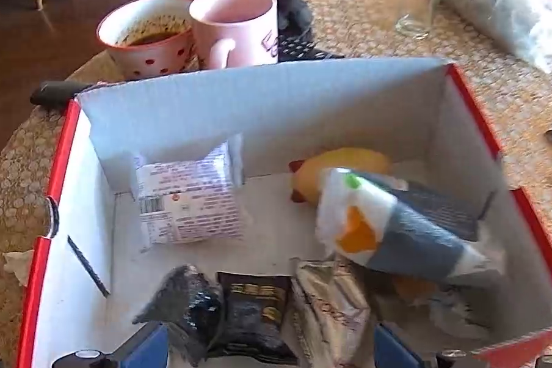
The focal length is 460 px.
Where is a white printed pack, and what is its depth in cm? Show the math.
Position in the image: (183, 206)
Edge pixels: (137, 202), (235, 188)
Span in the image = sqrt((235 - 137)^2 + (202 - 188)^2) = 99 px
True span ≈ 7.0 cm
Distance = focal length * true span / span in the image = 460 * 7.0 / 99 = 32.5 cm
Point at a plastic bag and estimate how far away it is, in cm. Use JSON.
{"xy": [515, 14], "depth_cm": 46.0}
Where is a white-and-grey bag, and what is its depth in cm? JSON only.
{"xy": [398, 229], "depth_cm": 23.9}
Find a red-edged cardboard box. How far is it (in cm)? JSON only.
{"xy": [530, 235], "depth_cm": 22.8}
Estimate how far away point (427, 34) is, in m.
0.524
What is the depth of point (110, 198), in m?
0.362
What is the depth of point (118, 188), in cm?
36.8
